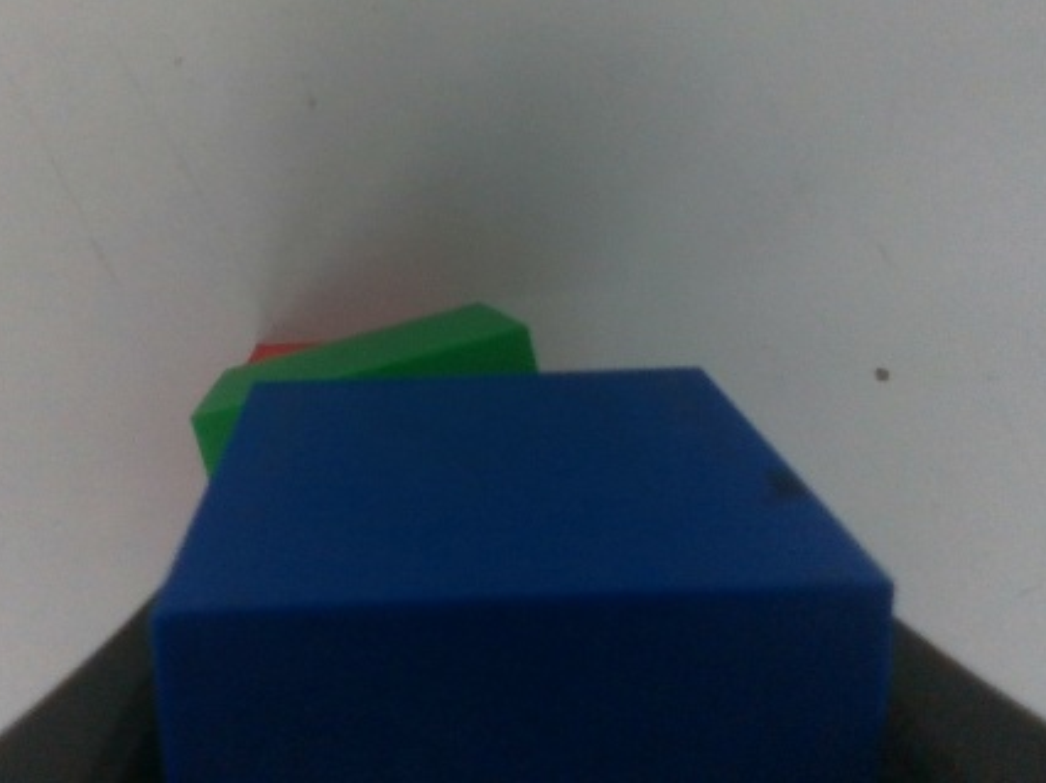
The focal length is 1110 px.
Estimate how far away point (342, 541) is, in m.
0.098
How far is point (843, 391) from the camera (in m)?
0.274
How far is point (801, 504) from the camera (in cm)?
11.1
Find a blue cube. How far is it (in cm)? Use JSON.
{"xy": [519, 582], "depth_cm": 8.9}
